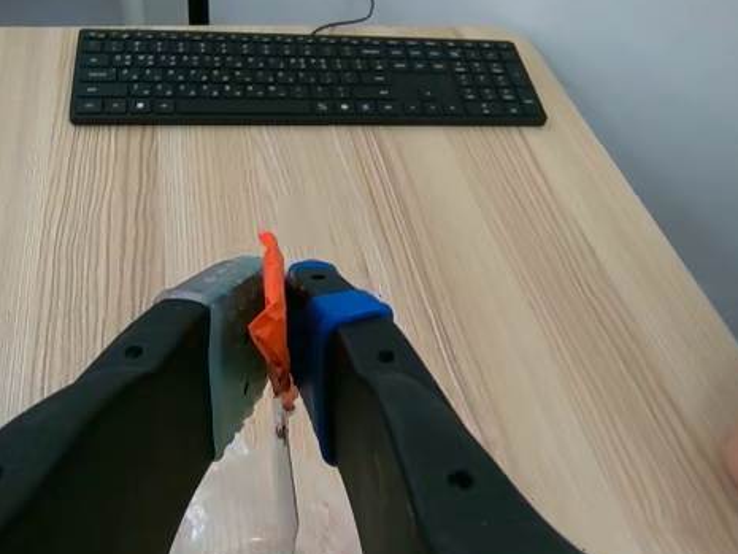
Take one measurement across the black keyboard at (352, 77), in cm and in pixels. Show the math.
Real span ≈ 41.3 cm
Opposite edges: (73, 77), (529, 77)
Span in the image = 529 - 73 = 456 px
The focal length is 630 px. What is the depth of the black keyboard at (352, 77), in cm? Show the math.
Depth = focal length * real span / span in the image = 630 * 41.3 / 456 = 57.1 cm
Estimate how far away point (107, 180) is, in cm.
46.5
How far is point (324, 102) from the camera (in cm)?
53.7
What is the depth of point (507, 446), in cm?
37.0
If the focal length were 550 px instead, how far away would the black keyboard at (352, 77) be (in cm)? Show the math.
Depth = focal length * real span / span in the image = 550 * 41.3 / 456 = 49.8 cm
